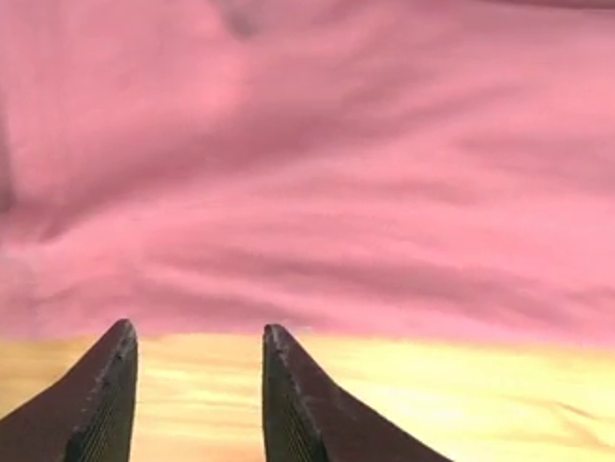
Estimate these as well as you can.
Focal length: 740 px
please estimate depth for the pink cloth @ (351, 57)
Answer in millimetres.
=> 221 millimeters
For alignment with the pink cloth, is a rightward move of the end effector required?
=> yep
